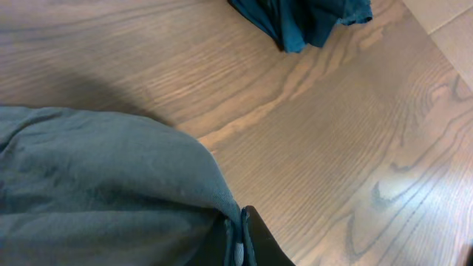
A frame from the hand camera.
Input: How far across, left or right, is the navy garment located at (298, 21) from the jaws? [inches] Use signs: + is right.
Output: 3.4
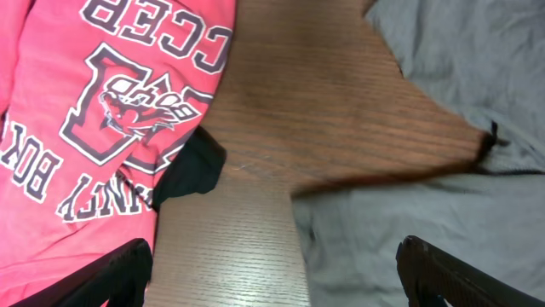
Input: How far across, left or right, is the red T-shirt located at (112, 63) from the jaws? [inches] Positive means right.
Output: -6.0
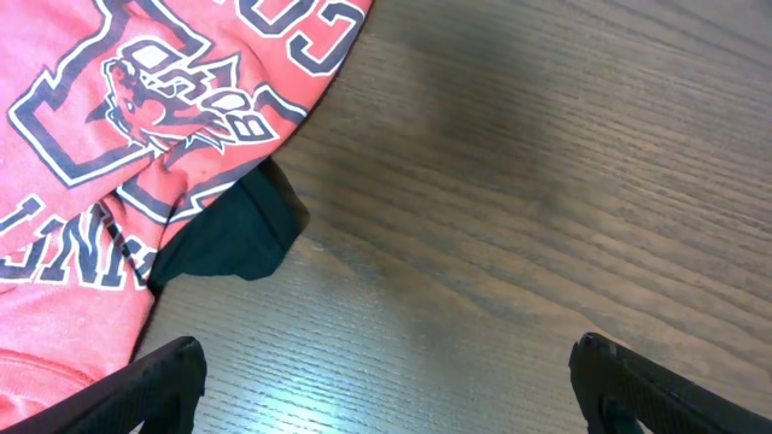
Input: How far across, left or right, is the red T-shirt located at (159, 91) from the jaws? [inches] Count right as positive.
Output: -4.7
